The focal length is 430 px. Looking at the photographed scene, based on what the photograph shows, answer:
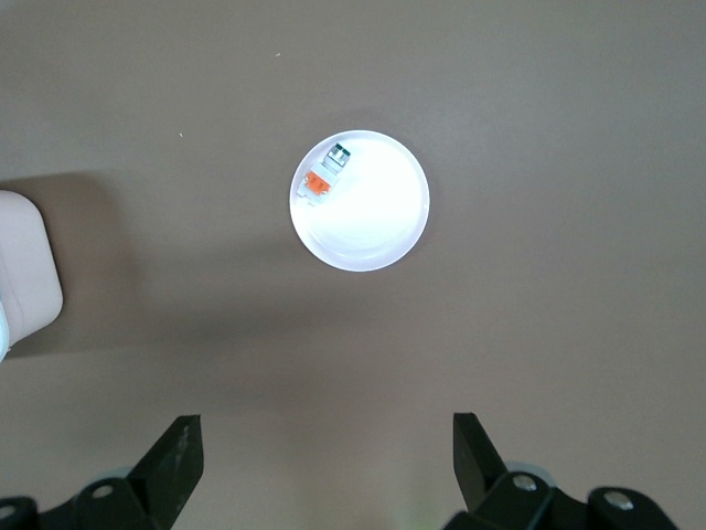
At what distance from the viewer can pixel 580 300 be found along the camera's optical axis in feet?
1.940

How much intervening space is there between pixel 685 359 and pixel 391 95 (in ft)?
1.817

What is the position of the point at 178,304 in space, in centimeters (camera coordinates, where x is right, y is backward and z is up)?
(-25.9, -61.9, -5.5)

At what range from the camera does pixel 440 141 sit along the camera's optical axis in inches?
22.02

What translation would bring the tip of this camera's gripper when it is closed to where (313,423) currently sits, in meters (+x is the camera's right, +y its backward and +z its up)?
(-0.053, -0.482, -0.178)

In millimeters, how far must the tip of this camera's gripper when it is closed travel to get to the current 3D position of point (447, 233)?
452

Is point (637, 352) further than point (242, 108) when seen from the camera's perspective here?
Yes

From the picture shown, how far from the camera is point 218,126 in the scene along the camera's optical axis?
0.569m

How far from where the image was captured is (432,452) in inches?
25.44

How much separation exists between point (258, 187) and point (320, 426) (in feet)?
1.199

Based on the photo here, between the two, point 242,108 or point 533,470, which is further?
point 533,470

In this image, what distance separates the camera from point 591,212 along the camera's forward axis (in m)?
0.568

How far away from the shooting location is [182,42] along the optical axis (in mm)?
550

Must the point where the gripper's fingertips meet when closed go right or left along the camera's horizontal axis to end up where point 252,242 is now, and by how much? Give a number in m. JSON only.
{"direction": "left", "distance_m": 0.134}

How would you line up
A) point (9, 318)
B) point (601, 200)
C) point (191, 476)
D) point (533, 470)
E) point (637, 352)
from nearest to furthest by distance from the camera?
point (191, 476)
point (9, 318)
point (601, 200)
point (637, 352)
point (533, 470)

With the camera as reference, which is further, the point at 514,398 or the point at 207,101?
the point at 514,398

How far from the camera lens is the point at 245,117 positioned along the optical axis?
565 millimetres

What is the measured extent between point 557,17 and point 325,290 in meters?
0.459

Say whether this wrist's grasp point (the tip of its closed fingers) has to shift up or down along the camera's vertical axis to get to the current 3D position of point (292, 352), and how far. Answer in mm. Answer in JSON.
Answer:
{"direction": "down", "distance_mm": 66}

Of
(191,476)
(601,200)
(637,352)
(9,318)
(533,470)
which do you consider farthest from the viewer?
(533,470)

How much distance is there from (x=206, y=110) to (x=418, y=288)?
374mm

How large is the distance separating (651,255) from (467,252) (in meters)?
0.250

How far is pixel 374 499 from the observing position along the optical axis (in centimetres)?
66.7

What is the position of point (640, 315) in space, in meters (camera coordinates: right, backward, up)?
(0.398, -0.592, -0.068)

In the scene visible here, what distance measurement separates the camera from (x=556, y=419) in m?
0.627

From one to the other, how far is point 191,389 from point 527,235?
0.537 meters

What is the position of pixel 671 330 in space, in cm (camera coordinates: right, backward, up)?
(44.3, -59.4, -9.0)
